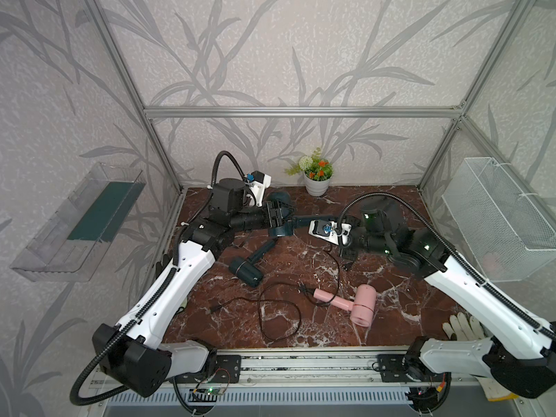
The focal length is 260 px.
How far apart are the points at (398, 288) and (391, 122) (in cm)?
64.4
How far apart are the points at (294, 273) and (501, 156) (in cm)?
77.8
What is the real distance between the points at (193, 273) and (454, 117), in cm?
105.8
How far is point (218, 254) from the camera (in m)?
0.526
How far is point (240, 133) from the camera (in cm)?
105.3
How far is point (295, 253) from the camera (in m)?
1.006
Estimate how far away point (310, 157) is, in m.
1.130
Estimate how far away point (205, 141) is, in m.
1.082
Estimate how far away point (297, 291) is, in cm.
90.6
